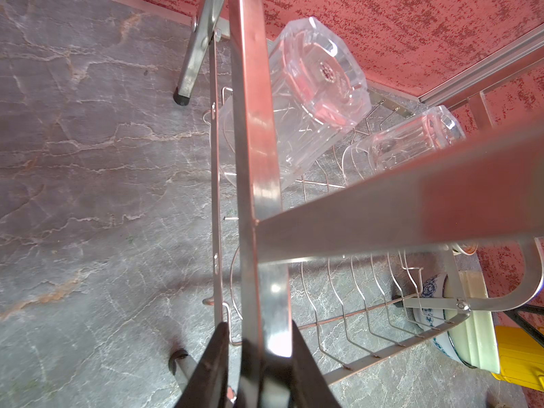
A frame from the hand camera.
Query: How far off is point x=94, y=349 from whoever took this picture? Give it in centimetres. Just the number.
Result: 15.2
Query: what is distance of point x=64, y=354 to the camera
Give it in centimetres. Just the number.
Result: 14.3
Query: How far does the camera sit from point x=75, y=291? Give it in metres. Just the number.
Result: 0.153
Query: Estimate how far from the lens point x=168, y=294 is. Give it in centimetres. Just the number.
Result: 18.6
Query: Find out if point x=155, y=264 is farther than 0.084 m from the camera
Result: yes
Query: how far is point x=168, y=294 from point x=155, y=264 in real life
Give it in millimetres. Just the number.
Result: 27
